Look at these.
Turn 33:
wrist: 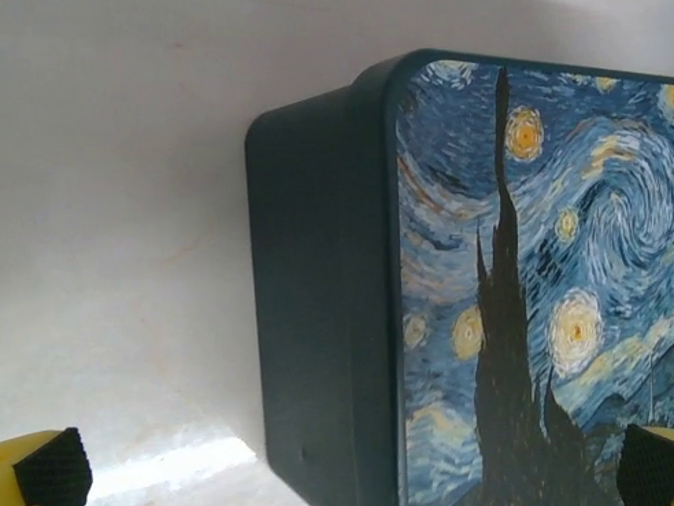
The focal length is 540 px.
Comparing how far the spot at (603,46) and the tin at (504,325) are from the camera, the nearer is the tin at (504,325).
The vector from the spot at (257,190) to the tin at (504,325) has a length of 8 centimetres.
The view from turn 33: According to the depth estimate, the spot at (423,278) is 11 centimetres from the camera.
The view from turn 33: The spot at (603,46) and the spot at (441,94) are 20 centimetres apart.
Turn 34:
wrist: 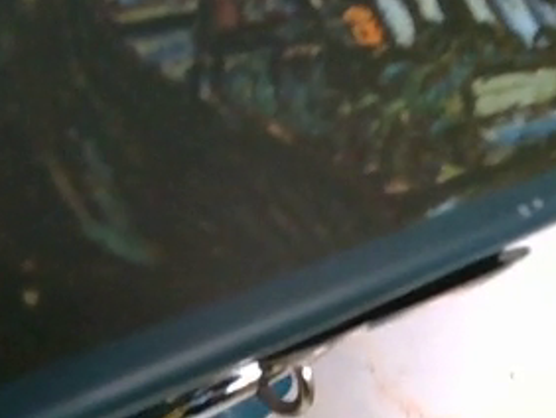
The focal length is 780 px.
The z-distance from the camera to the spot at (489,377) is 14 centimetres.
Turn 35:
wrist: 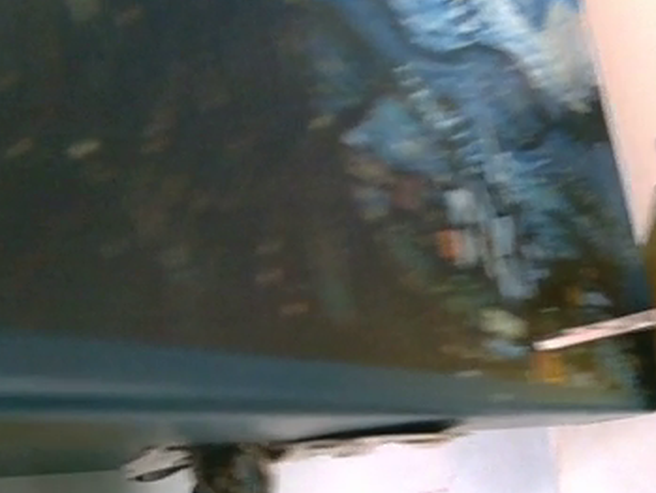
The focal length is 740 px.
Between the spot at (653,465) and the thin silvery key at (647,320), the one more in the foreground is the thin silvery key at (647,320).
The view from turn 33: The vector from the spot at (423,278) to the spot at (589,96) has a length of 7 centimetres.
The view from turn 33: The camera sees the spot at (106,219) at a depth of 15 centimetres.
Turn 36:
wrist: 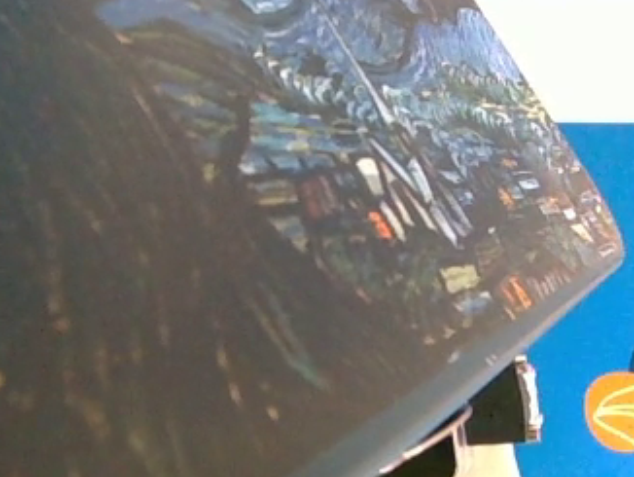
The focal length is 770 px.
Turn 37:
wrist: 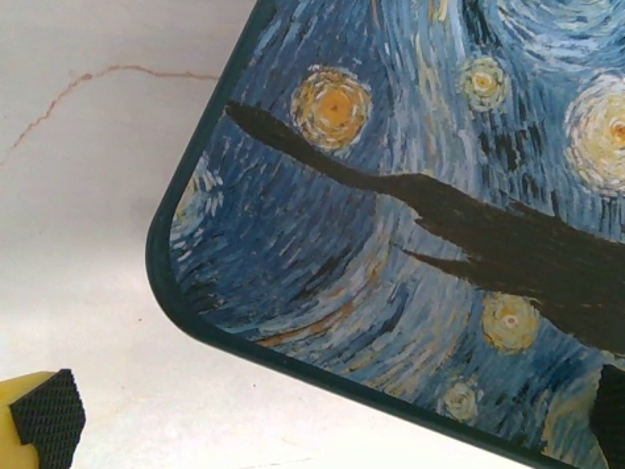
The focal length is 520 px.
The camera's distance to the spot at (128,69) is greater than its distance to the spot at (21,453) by 6 centimetres.
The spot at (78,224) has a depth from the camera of 14 centimetres.
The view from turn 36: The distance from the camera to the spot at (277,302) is 6 centimetres.
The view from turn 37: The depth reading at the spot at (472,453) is 17 centimetres.
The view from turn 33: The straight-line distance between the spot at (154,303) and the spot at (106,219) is 3 centimetres.
